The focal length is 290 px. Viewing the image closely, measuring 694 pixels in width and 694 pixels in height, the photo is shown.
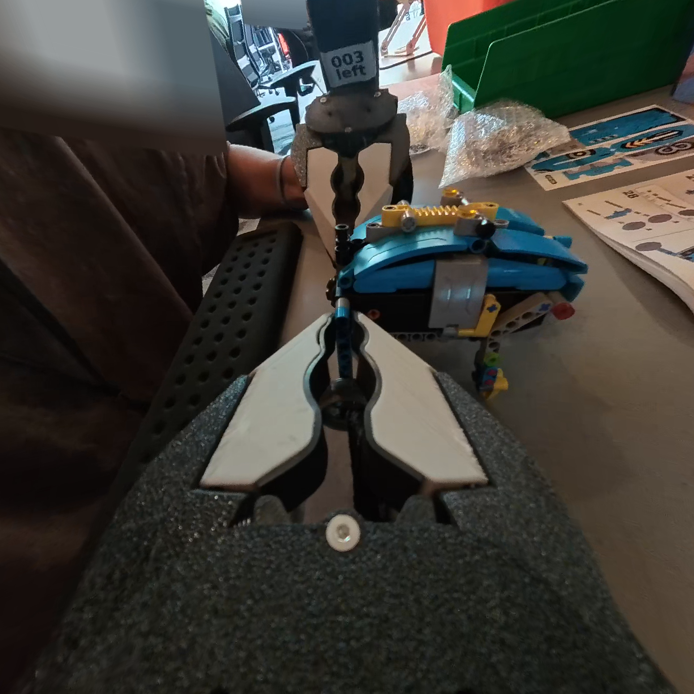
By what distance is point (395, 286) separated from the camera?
13.9cm

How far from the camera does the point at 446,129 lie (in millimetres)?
411

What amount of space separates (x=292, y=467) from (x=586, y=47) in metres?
0.548

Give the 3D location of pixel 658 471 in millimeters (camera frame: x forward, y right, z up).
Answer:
(147, 157, -63)

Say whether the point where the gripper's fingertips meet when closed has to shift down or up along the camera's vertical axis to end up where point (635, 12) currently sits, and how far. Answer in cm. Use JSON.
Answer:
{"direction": "up", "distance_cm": 34.9}

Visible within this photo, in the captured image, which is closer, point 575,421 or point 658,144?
point 575,421

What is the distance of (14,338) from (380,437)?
10.90 inches

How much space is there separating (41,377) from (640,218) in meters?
0.496

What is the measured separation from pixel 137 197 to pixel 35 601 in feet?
1.117

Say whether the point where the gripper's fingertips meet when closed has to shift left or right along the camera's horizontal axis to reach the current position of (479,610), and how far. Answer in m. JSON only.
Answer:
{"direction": "right", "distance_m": 0.020}

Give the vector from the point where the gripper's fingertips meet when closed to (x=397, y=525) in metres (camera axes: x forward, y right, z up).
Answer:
(-0.100, 0.010, -0.047)

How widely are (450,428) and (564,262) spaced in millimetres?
113

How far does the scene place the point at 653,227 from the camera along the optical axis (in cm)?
23.3

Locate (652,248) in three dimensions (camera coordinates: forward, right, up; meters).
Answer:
(0.214, 0.225, 0.072)

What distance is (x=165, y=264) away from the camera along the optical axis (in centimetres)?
35.0

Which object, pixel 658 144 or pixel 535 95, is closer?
pixel 658 144

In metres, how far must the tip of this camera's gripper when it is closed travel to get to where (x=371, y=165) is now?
0.134

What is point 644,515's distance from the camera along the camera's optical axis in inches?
5.44

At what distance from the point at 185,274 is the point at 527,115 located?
442 millimetres

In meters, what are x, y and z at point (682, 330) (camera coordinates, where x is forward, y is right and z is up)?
(0.185, 0.213, 0.010)

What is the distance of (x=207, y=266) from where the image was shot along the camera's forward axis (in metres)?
0.425

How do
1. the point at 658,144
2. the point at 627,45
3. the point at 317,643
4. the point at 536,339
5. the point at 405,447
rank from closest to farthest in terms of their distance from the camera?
the point at 317,643, the point at 405,447, the point at 536,339, the point at 658,144, the point at 627,45

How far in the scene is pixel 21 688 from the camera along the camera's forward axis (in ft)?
0.128

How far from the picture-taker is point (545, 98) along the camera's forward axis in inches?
14.91

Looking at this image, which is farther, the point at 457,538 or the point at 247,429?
the point at 247,429

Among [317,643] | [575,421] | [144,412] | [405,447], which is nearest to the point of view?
[317,643]

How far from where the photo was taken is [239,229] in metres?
0.462
